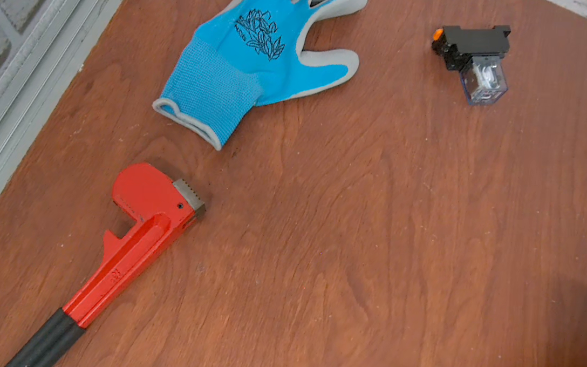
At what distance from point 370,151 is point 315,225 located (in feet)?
0.278

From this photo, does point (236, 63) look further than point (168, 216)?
Yes

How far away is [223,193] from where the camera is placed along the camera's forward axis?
11.66 inches

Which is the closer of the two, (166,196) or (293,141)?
(166,196)

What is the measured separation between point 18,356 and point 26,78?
0.247m

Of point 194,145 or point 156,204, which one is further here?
point 194,145

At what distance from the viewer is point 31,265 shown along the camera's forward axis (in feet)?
0.838

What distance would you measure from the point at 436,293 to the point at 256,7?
0.279 m

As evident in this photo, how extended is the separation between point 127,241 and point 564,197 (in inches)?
15.06

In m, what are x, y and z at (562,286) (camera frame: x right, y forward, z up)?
(0.234, 0.305, -0.085)

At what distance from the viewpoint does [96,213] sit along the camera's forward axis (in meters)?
0.276

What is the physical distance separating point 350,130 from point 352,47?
0.088 metres

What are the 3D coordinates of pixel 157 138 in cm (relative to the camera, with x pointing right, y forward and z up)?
(-11.2, 30.7, 3.2)

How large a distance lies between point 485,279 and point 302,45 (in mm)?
244

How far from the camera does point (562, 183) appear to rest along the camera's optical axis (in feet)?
1.143

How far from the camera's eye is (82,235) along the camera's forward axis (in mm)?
268

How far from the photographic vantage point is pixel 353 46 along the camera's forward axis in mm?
375

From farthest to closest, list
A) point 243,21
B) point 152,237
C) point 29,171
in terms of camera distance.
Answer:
point 243,21
point 29,171
point 152,237

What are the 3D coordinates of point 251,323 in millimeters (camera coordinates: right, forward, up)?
(-32, 259, -98)

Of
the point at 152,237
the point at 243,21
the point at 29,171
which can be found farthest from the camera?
the point at 243,21

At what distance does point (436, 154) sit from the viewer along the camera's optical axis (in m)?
0.341

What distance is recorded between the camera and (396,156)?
333mm

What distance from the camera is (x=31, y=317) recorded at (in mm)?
242
